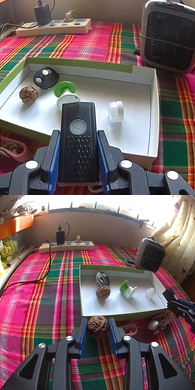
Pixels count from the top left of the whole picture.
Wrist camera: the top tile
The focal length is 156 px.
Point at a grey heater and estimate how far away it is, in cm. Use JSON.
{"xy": [170, 37], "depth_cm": 21.8}
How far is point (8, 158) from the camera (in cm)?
18.1
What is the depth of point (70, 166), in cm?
9.6
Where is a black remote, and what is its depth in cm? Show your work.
Location: (79, 141)
Edge pixels: (59, 142), (97, 144)
Span in pixels = √((97 − 59)² + (144 − 142)²) = 38 px
Physical span ≈ 2.7 cm
Distance = focal length × physical span ÷ span in pixels = 156 × 2.7 ÷ 38 = 11.1 cm
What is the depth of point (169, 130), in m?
0.181
